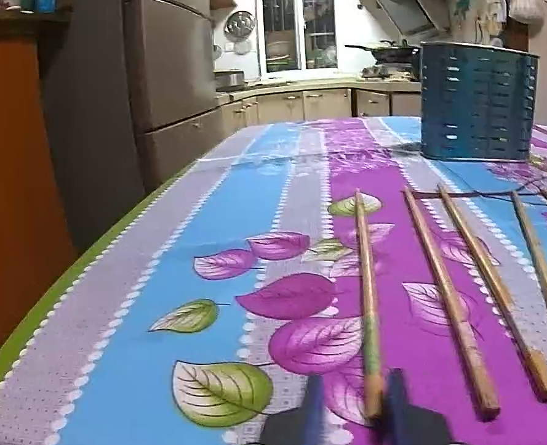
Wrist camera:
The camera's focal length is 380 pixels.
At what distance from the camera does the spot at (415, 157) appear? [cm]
42.9
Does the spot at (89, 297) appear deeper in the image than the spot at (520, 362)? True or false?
True.
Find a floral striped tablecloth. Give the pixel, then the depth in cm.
(120, 348), 16.9 centimeters
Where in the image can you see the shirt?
No shirt in view.
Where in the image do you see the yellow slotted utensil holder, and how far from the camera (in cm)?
Not in view.
